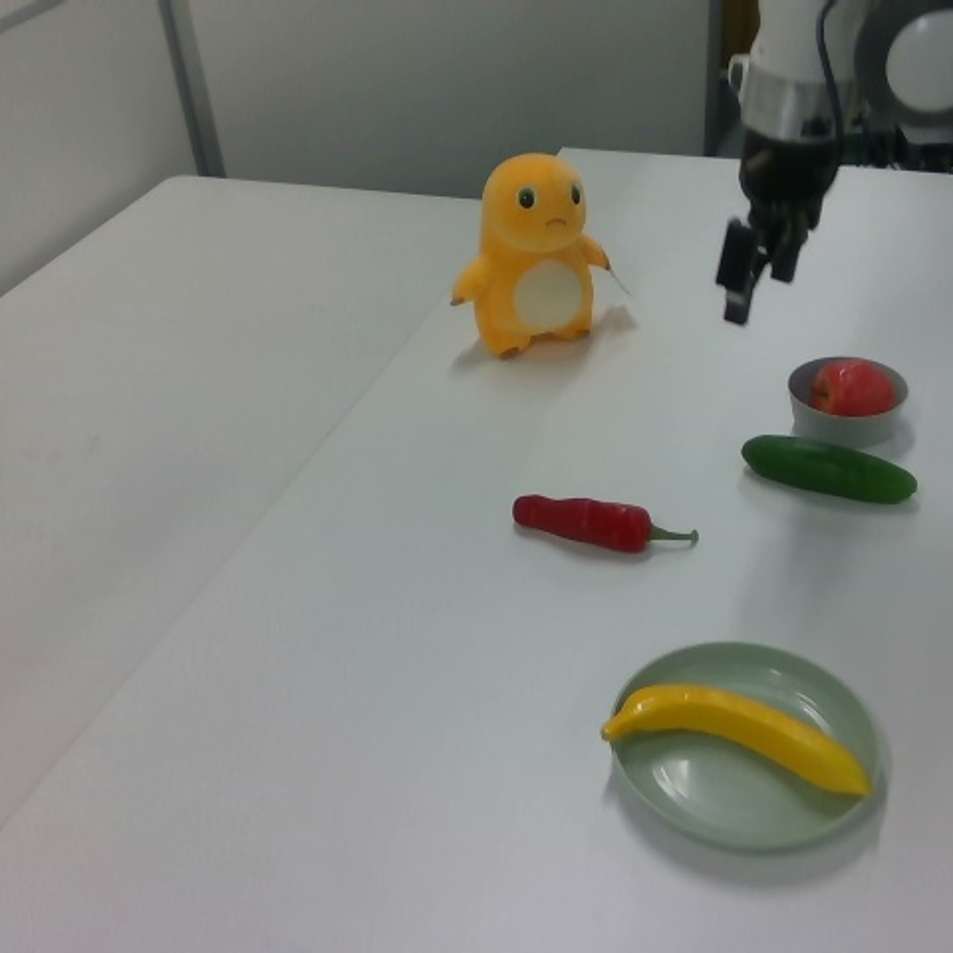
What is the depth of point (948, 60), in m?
0.80
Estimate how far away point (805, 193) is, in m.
0.98
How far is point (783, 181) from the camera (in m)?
0.97
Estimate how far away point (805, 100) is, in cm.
92.4
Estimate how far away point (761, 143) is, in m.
0.97
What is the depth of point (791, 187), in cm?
97.7
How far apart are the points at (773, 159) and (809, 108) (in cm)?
5.4
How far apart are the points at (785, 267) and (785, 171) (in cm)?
14.9
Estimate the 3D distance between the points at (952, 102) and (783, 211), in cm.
21.2
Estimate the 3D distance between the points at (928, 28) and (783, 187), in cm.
20.3
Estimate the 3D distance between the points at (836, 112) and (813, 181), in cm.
6.1
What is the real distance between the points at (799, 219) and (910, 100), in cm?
21.8
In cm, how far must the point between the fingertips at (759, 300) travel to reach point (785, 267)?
4.6
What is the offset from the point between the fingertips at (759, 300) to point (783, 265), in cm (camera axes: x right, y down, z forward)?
2.5, -3.5, 1.7
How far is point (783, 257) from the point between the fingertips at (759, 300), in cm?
5.0
